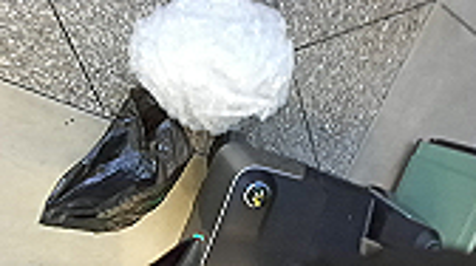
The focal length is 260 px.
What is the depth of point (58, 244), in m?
0.728
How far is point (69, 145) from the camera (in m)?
0.679
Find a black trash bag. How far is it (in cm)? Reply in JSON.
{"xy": [117, 182], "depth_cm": 50.3}
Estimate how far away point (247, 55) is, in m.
0.480
